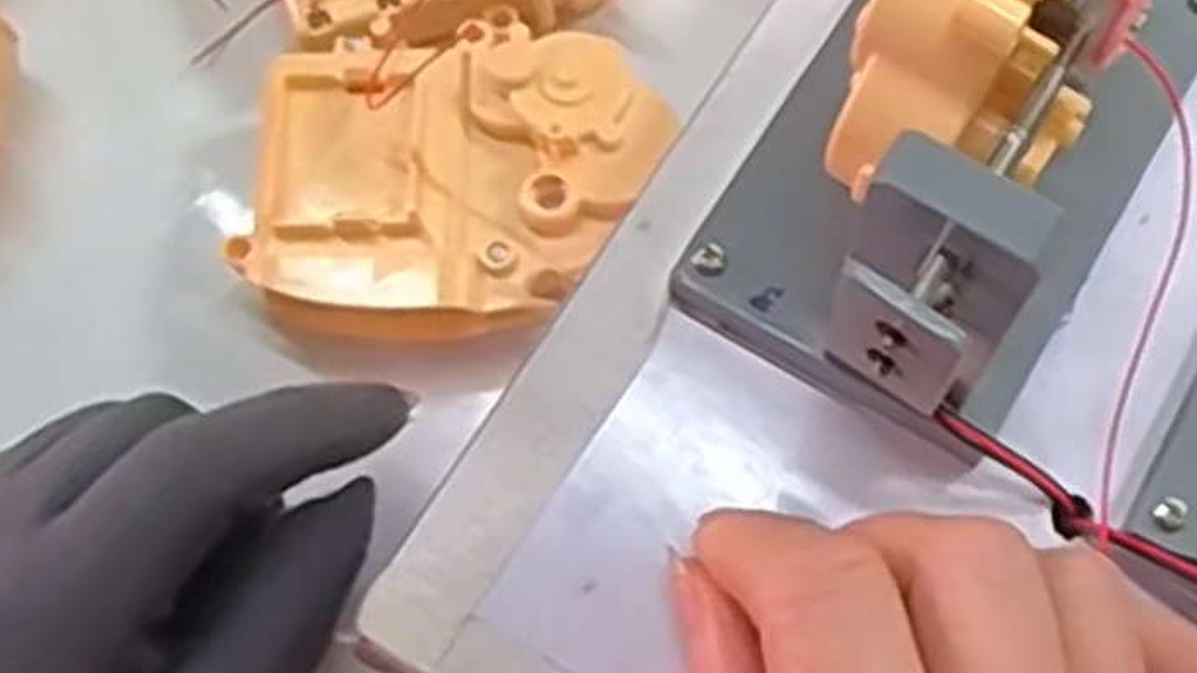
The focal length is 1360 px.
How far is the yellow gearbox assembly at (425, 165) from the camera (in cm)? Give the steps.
Edge pixels: (255, 152), (669, 149)
True size ≈ 9.7 cm
Size in the image = √((669 - 255)² + (152 - 149)²) = 414 px
Distance from the camera = focal length · true size / size in the image = 1360 · 9.7 / 414 = 31.9 cm
